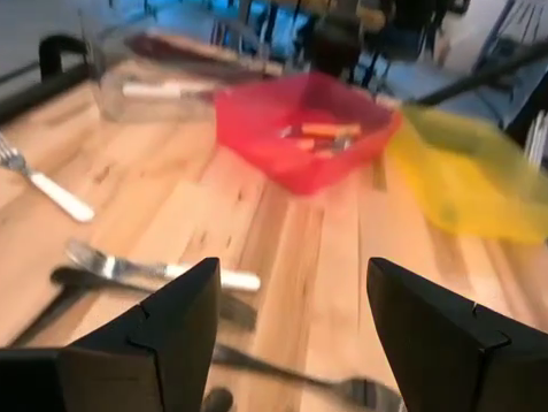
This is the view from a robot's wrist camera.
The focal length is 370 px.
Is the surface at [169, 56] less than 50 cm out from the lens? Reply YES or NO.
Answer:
NO
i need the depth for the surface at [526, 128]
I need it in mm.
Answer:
The surface at [526, 128] appears at a camera distance of 641 mm.
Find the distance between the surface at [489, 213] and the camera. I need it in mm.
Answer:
Looking through the camera, the surface at [489, 213] is about 460 mm away.
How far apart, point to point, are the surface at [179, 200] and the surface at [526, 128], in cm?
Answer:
In the real scene, the surface at [179, 200] and the surface at [526, 128] are separated by 59.4 cm, point to point.
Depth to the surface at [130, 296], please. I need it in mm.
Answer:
In this image, the depth of the surface at [130, 296] is roughly 295 mm.
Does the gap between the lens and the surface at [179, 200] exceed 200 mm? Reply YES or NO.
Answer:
YES
